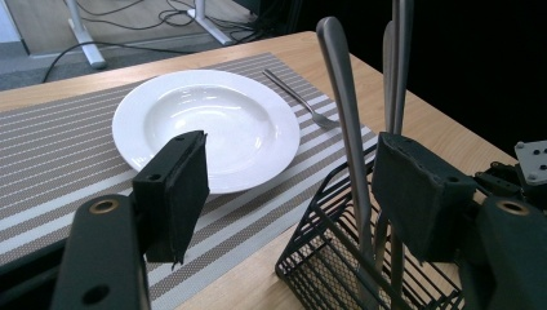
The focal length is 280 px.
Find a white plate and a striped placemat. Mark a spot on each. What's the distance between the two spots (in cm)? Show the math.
White plate: at (213, 101), depth ≈ 38.3 cm
Striped placemat: at (63, 165), depth ≈ 28.9 cm
Difference across the image ≈ 16.0 cm
Depth difference = 38.3 − 28.9 = 9.4 cm
Straight-line distance = √(difference across the image² + depth difference²) = √(16.0² + 9.4²) = 18.6 cm
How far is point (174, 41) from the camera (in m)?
1.76
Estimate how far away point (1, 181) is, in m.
0.27
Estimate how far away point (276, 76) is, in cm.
47.8
